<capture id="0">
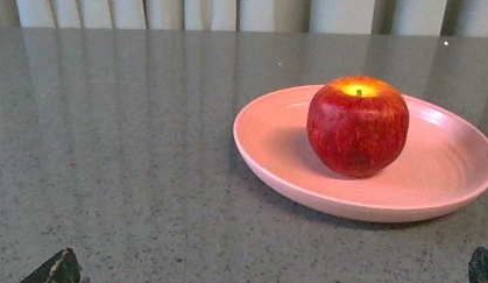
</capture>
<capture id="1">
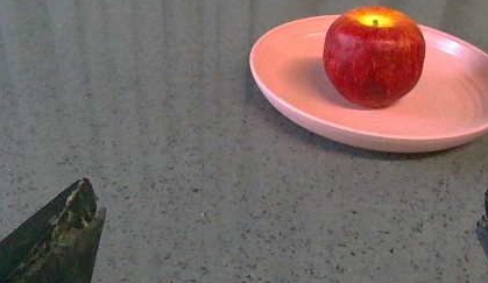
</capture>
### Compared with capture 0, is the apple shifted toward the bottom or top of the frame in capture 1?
Top.

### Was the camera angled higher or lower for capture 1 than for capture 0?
Lower.

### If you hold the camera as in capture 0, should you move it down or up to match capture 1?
Down.

